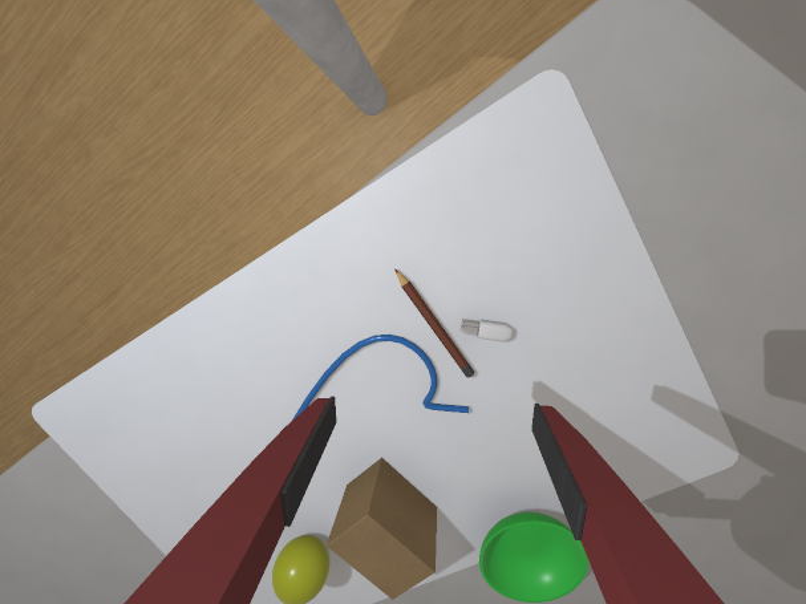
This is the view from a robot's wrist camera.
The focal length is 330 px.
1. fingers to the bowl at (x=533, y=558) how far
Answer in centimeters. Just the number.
35.5
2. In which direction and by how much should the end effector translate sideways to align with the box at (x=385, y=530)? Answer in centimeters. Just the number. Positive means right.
-4.0
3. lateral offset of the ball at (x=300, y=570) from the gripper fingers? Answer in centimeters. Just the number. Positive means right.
-13.0
